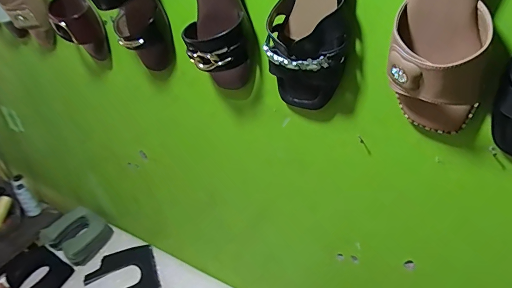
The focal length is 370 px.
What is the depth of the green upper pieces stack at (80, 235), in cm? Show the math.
Endpoints: (56, 220), (99, 250)
True span ≈ 14.8 cm
Span in the image = sqrt((99 - 56)^2 + (250 - 220)^2) = 52 px
Distance from the camera = focal length * true span / span in the image = 370 * 14.8 / 52 = 105.3 cm
